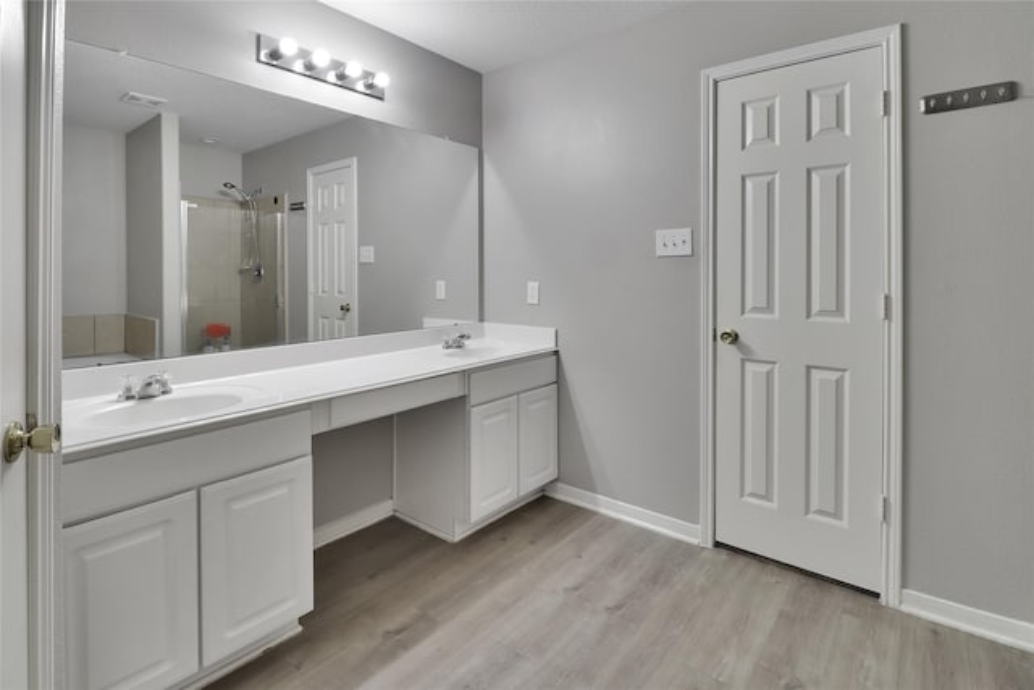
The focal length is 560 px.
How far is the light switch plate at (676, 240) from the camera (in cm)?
247.9
